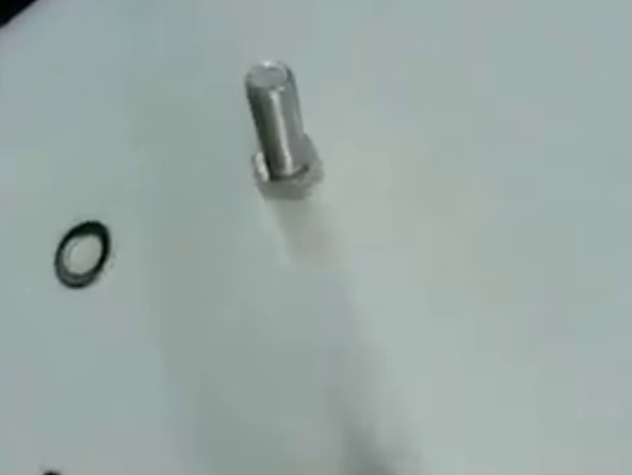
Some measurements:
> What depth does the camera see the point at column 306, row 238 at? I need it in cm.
Approximately 22.7cm
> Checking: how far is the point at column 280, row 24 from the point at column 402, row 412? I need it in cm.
Approximately 23.8cm
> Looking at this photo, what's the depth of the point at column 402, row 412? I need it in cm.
Approximately 19.0cm
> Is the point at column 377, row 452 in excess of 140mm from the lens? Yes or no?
Yes
